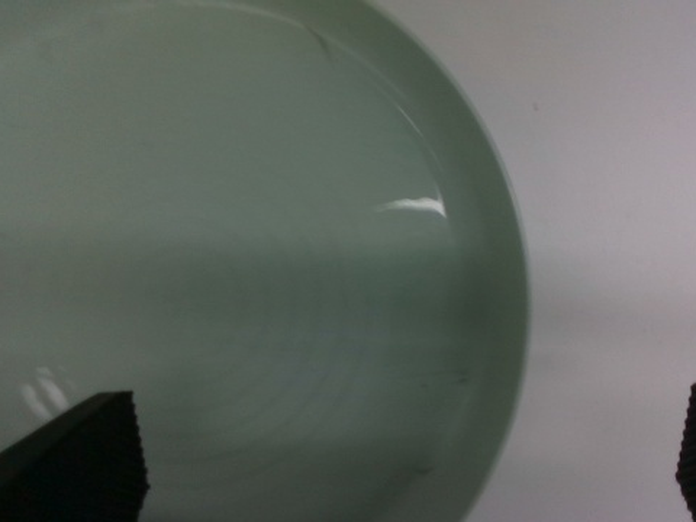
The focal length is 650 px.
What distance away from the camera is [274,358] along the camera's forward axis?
192 mm

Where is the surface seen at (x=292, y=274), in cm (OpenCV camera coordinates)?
(-1.6, 0.4, 19.0)

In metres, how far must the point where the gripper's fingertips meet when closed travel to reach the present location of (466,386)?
0.068

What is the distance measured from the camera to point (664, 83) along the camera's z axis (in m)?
0.175

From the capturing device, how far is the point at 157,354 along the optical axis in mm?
196

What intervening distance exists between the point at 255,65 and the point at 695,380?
0.151 metres

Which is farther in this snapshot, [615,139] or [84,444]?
[615,139]

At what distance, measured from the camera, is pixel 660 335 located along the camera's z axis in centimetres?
17.8

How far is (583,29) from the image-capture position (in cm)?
17.6

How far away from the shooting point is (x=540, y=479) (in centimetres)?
18.2

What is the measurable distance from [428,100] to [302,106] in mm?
36

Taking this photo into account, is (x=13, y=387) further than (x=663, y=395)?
Yes

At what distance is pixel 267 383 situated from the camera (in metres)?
0.193

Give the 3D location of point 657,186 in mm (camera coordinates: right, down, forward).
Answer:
(85, -21, 176)

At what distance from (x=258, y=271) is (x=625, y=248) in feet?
0.340

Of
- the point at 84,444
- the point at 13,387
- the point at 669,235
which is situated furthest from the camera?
the point at 13,387

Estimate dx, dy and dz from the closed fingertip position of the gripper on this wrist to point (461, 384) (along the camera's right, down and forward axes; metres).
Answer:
(0.018, 0.004, 0.065)

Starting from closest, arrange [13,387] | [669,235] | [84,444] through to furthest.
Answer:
1. [84,444]
2. [669,235]
3. [13,387]

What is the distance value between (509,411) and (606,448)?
29 millimetres

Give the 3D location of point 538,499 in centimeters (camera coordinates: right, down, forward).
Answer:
(5.4, 6.7, 18.2)

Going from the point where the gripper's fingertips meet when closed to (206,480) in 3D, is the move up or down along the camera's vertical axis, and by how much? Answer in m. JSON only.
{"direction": "down", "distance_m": 0.032}

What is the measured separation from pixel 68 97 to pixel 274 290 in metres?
0.080

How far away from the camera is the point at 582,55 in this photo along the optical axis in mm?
177

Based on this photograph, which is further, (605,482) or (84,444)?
(605,482)

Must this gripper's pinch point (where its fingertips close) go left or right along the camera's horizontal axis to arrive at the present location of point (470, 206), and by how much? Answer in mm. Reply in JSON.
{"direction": "right", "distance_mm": 20}

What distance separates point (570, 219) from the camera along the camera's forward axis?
0.178 meters

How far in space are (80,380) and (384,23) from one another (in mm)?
134
